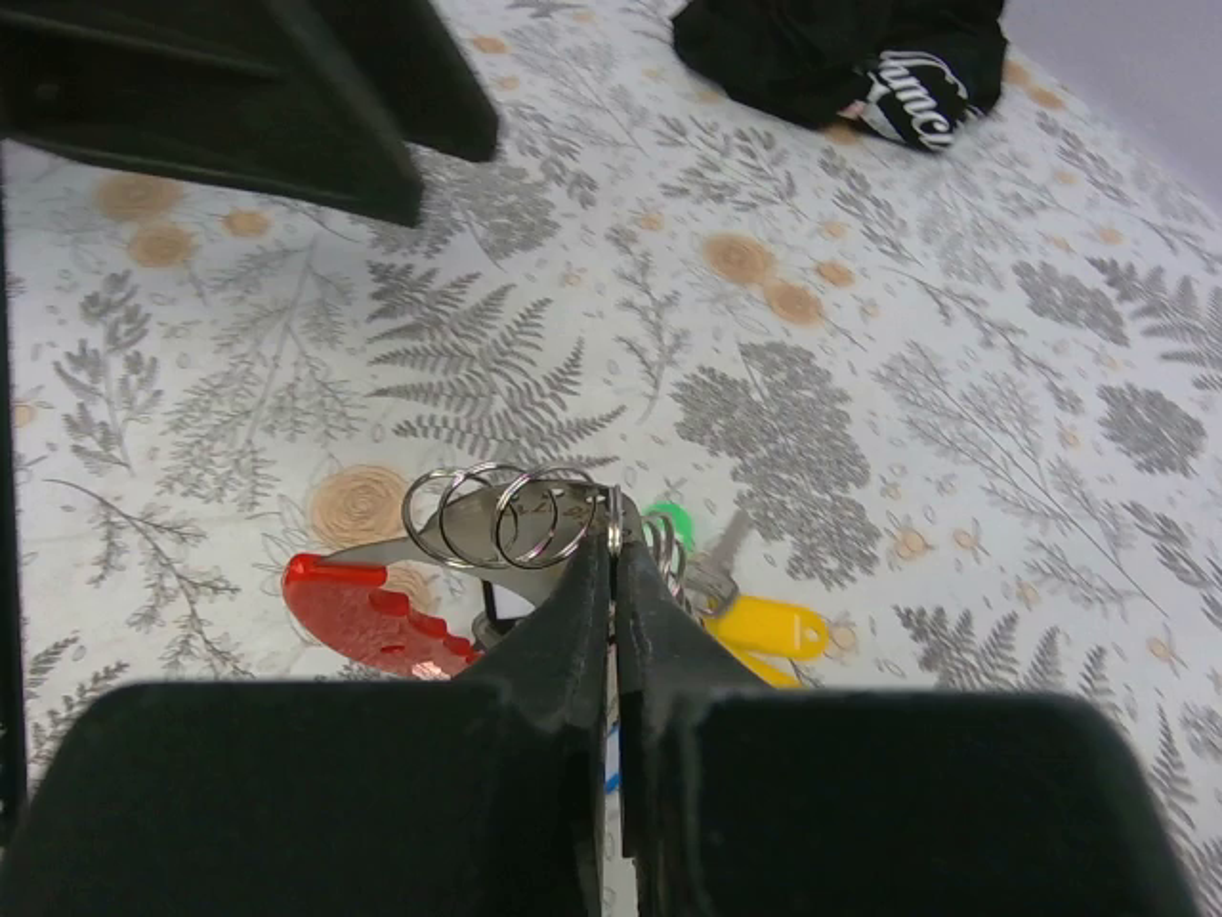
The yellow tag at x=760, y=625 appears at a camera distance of 28.0 centimetres.
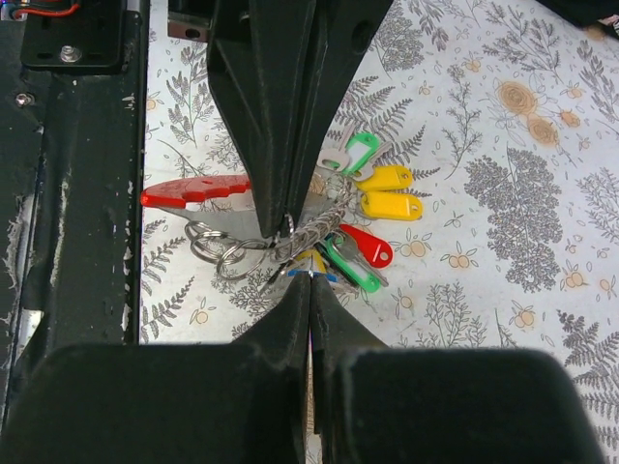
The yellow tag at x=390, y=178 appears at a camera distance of 29.4 centimetres.
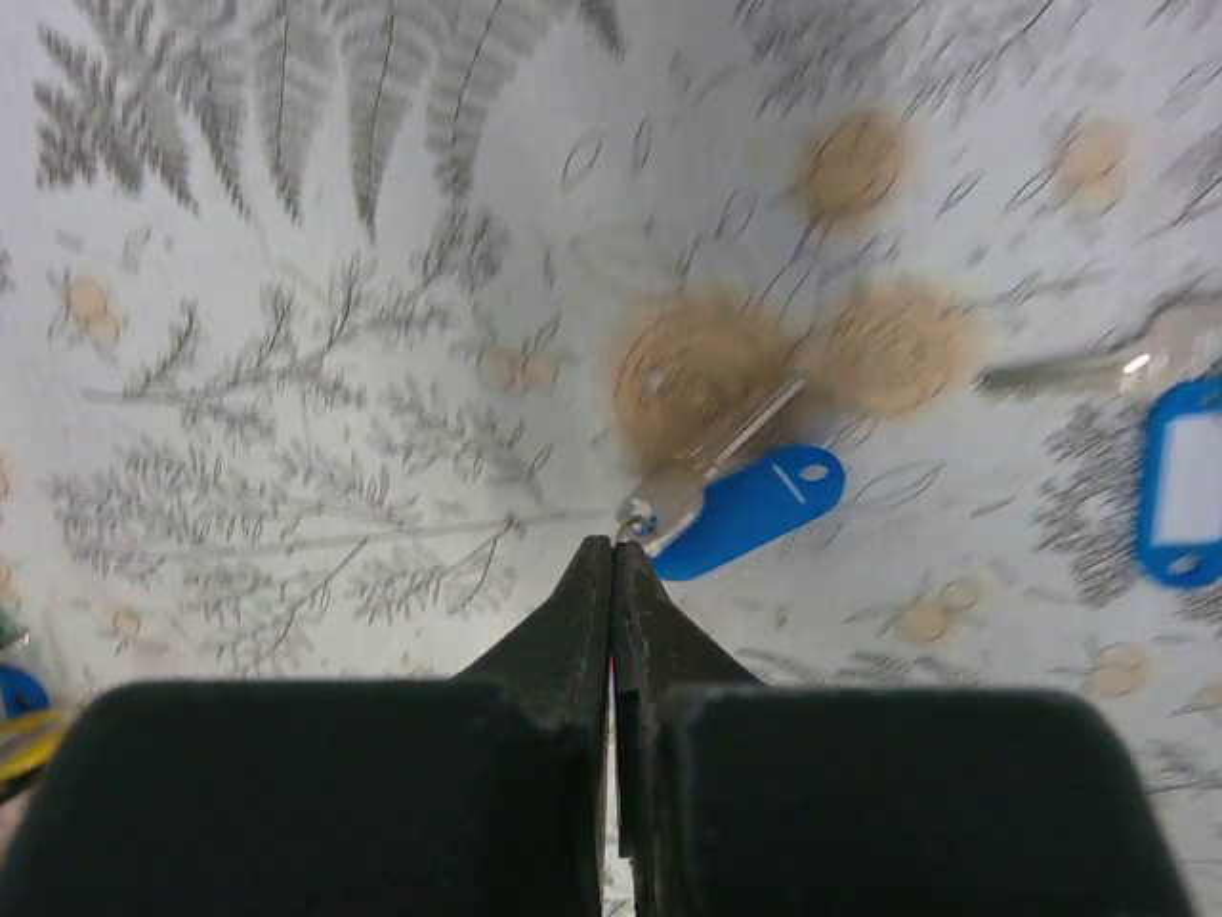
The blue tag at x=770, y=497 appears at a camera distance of 17.2 centimetres.
